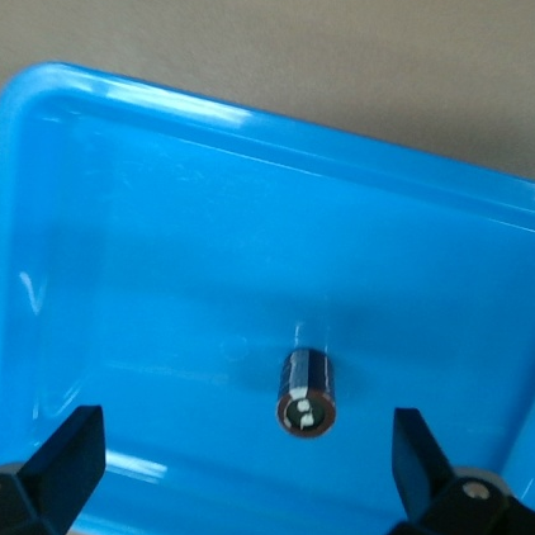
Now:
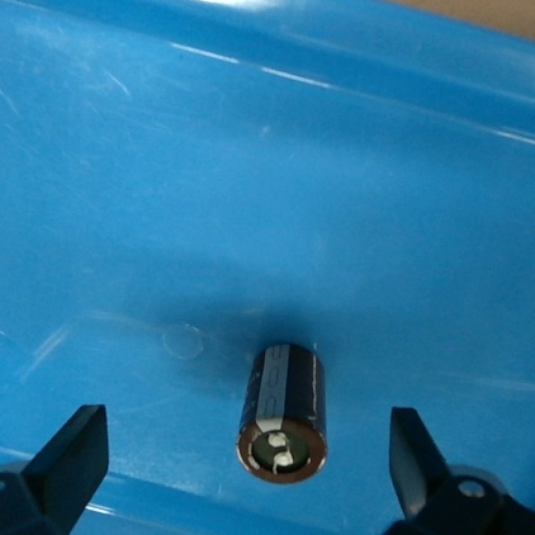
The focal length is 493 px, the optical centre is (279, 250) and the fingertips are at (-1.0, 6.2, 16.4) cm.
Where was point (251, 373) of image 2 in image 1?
[283, 368]
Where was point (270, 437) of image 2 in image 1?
[298, 404]
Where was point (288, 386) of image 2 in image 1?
[309, 372]
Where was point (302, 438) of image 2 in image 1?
[319, 404]
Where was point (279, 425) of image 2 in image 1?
[305, 394]
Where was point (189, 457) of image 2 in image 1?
[235, 437]
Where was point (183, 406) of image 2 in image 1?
[232, 396]
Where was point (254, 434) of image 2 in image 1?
[288, 401]
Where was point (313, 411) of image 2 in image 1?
[327, 387]
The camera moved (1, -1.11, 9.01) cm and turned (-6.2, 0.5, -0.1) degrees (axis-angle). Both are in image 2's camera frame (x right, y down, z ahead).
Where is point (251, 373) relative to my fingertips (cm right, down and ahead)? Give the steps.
Match in image 1: (283, 368)
Lens distortion: small
Without the rotation = (283, 368) rotated by (6.2, -0.5, 0.1) degrees = (279, 313)
Shift in y = 313 - 373 = -60 px
Pixels from centre = 313 - 250 = 63 px
Depth = (focal length * move down - pixels from centre * move ahead) / shift = (493 * (-1.11) - 63 * 9.01) / (-60) = (-547.23 - 567.63) / (-60) = -1114.86 / (-60) = 18.6 cm
Right of the camera = (x - centre x) * depth / focal length = (251 - 279) * 18.6 / 493 = -1.1 cm
Down from the camera = (y - centre y) * depth / focal length = (373 - 250) * 18.6 / 493 = 4.6 cm
From the fingertips = (right, down, depth) - fingertips = (-1.1, 4.6, 18.6) - (-1.0, 6.2, 16.4) = (-0.1, -1.6, 2.2) cm
Between the fingers? no
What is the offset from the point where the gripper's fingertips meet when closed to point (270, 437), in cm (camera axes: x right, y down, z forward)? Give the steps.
Match in image 1: (298, 404)
Lens distortion: small
Without the rotation = (298, 404) rotated by (6.2, -0.5, 0.1) degrees = (293, 347)
Shift in y = 347 - 437 = -90 px
Pixels from centre = 347 - 250 = 97 px
Depth = (focal length * move down - pixels from centre * move ahead) / shift = (493 * (-1.11) - 97 * 9.01) / (-90) = (-547.23 - 873.97) / (-90) = -1421.2 / (-90) = 15.8 cm
Right of the camera = (x - centre x) * depth / focal length = (270 - 279) * 15.8 / 493 = -0.3 cm
Down from the camera = (y - centre y) * depth / focal length = (437 - 250) * 15.8 / 493 = 6.0 cm
From the fingertips = (right, down, depth) - fingertips = (-0.3, 6.0, 15.8) - (-1.0, 6.2, 16.4) = (0.7, -0.2, -0.6) cm
Between the fingers? yes
